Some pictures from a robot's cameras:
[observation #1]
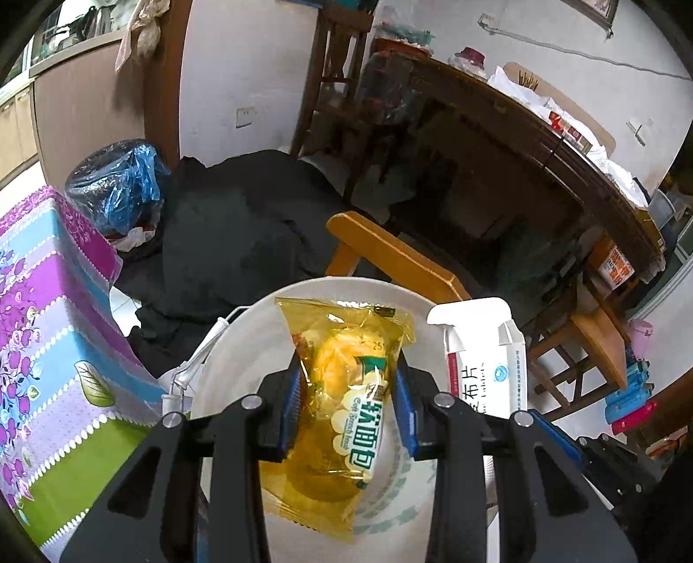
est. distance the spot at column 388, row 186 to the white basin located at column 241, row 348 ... 1414 mm.
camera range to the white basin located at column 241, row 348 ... 171 mm.
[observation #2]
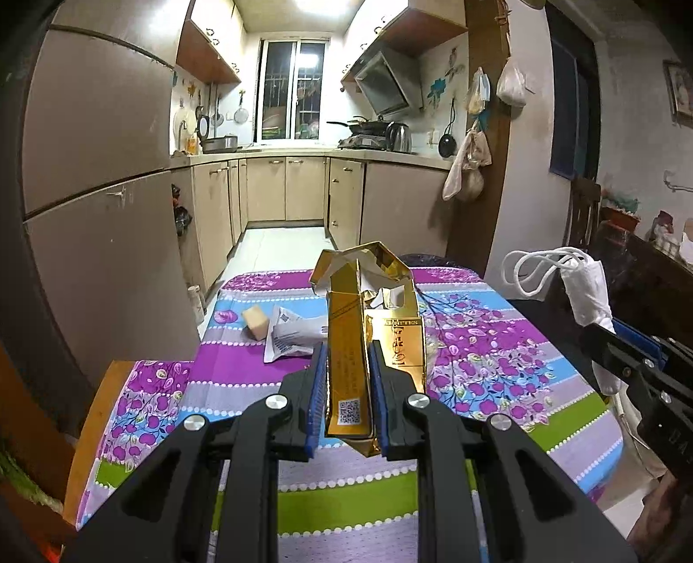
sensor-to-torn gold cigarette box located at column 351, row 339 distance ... 114 mm.
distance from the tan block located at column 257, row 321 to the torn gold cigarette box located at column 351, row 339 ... 282 mm.
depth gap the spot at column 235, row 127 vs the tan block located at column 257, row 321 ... 2103 mm.
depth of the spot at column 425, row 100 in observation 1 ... 534 mm.
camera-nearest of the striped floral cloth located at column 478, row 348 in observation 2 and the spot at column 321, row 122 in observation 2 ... The striped floral cloth located at column 478, row 348 in observation 2.
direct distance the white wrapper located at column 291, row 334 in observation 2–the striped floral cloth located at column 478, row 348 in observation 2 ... 283 mm.
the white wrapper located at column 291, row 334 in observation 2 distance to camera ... 336 mm.
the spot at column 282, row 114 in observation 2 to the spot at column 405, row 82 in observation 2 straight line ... 1715 mm.
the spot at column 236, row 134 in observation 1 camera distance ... 982 mm.
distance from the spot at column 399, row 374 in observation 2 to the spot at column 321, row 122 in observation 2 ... 3259 mm.
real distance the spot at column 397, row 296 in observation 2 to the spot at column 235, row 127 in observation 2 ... 3165 mm.
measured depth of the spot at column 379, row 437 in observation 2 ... 70 mm.
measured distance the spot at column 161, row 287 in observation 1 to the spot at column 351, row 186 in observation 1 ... 907 mm.
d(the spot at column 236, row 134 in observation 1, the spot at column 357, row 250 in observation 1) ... 1045 mm.
